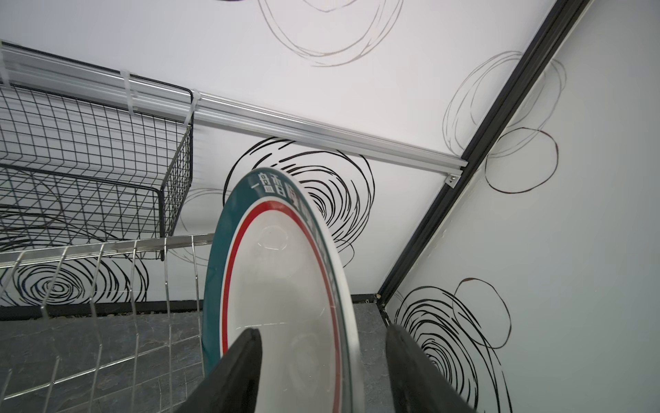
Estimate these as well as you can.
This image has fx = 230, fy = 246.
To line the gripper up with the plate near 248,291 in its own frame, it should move 5.5 cm left and 4.7 cm down.
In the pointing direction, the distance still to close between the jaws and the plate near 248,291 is 6.9 cm.
